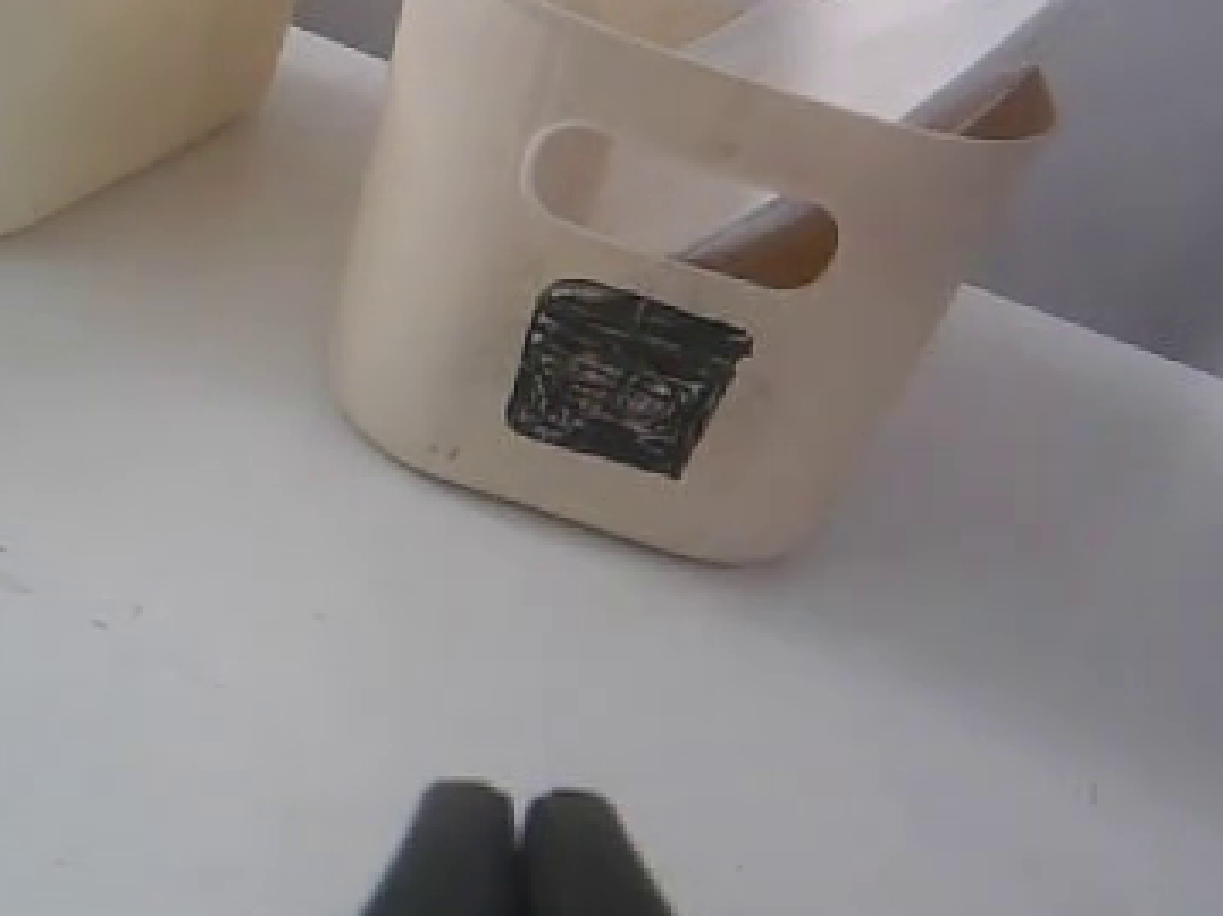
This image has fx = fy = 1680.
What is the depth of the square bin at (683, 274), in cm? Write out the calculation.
Actual size ≈ 15.3 cm
Edge pixels: (389, 96), (955, 285)
Apparent size = √((955 − 389)² + (285 − 96)²) = 597 px
Distance = focal length × actual size / apparent size = 1680 × 15.3 / 597 = 43.1 cm
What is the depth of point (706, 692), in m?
0.44
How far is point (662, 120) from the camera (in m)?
0.40
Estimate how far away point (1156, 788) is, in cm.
46.5
